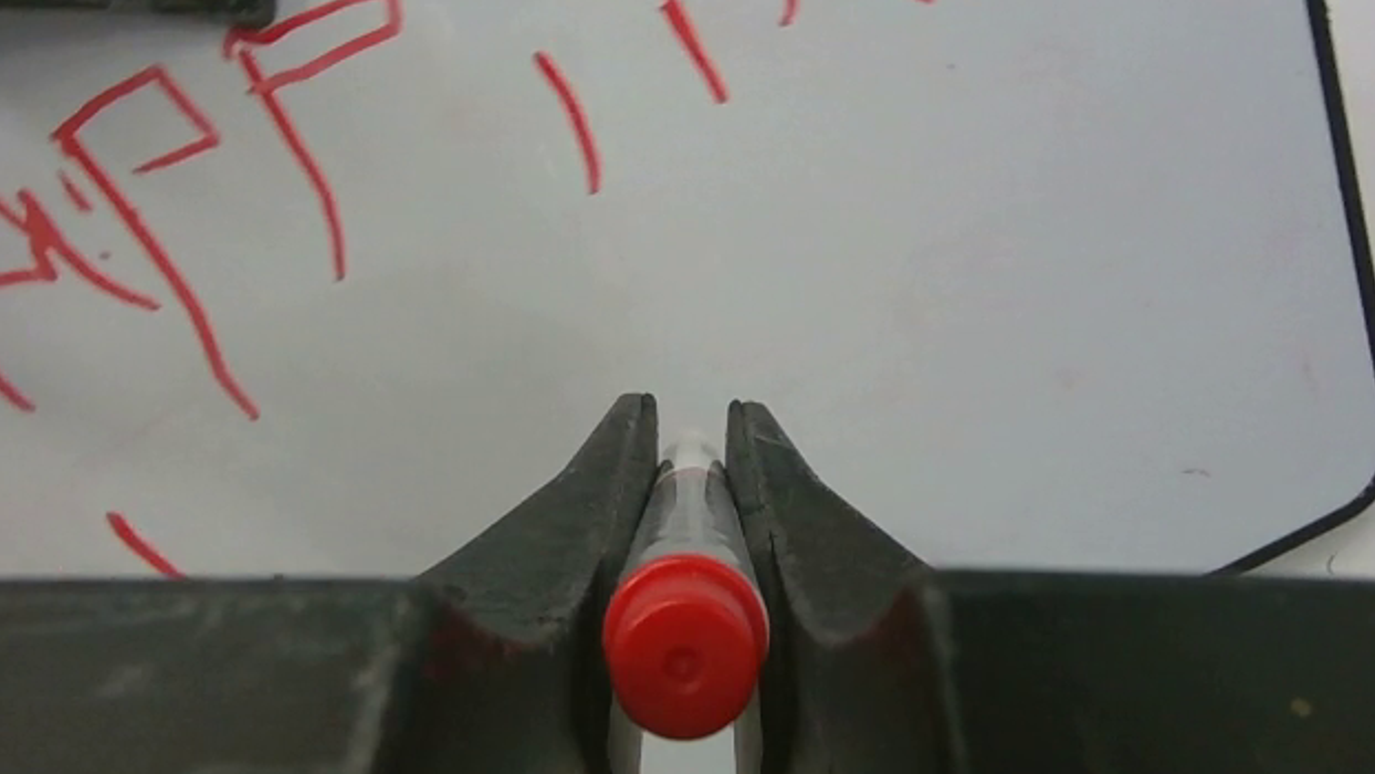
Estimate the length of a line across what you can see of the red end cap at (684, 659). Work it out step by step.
True size ≈ 1.5 cm
Edge pixels: (684, 556), (684, 737)
Apparent size = 737 − 556 = 181 px
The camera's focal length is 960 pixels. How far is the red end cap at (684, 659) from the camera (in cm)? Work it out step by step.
Depth = focal length × true size ÷ apparent size = 960 × 1.5 ÷ 181 = 8.0 cm
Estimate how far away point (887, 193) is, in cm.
25.0
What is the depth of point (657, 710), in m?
0.078
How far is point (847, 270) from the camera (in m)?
0.252
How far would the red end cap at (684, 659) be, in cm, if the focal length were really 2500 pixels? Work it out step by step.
Depth = focal length × true size ÷ apparent size = 2500 × 1.5 ÷ 181 = 20.7 cm
